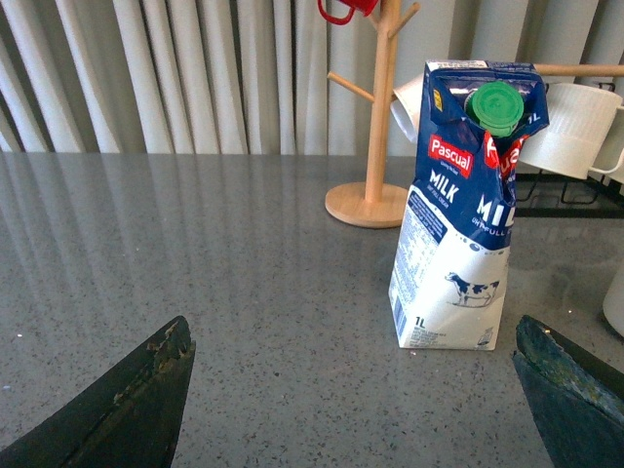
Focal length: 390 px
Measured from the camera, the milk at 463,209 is 9.5 inches away.
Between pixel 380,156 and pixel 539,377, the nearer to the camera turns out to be pixel 539,377.
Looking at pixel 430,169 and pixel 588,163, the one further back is pixel 588,163.
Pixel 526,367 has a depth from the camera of 3.6 inches.
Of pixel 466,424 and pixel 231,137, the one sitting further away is pixel 231,137.
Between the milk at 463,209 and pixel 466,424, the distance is 5.4 inches.
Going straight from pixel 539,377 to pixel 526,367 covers 0.2 inches.
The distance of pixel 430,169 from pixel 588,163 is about 12.1 inches.
